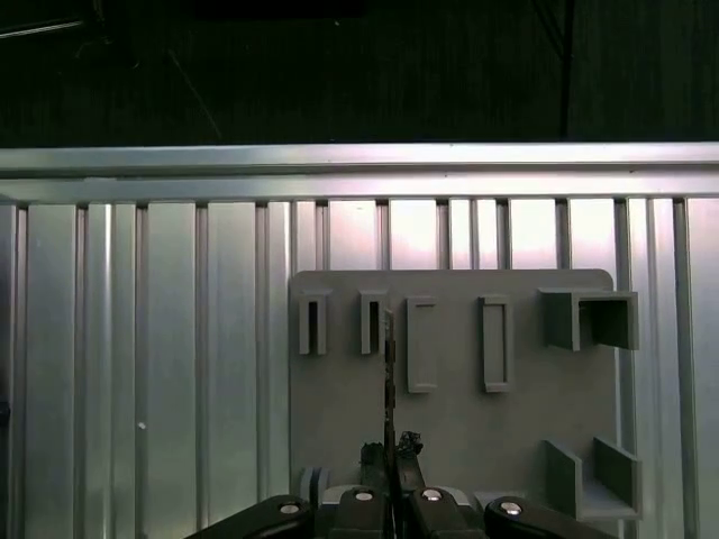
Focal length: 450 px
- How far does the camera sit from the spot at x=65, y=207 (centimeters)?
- Around 28.9 centimeters.
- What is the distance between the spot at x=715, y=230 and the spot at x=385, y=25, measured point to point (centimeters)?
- Best guess: 100.5 centimeters.
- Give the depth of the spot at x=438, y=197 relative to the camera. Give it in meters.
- 0.292 meters, roughly.
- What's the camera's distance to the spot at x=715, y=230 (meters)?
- Roughly 0.294 meters.
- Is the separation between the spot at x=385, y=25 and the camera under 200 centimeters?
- Yes
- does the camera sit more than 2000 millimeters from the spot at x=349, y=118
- No
